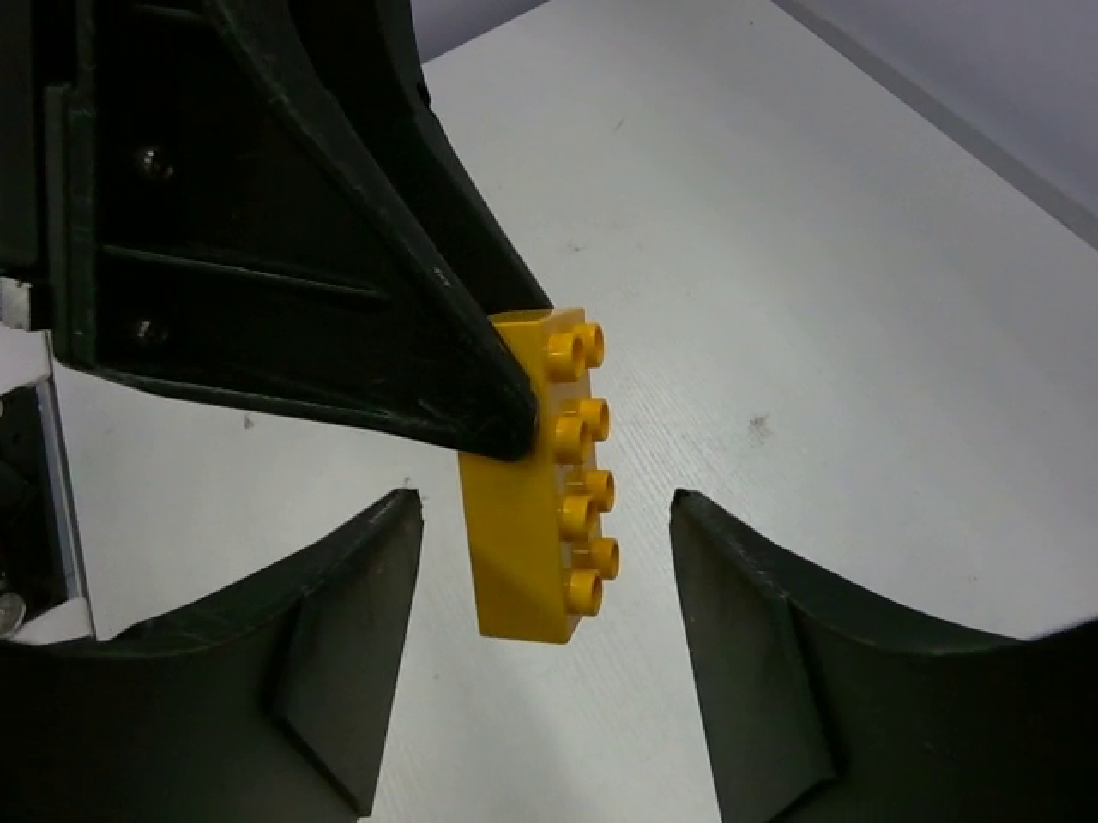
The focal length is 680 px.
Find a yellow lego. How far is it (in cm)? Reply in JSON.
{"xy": [542, 556], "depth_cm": 12.7}
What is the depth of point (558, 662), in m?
0.379
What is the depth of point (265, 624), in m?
0.076
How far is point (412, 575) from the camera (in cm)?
14.0
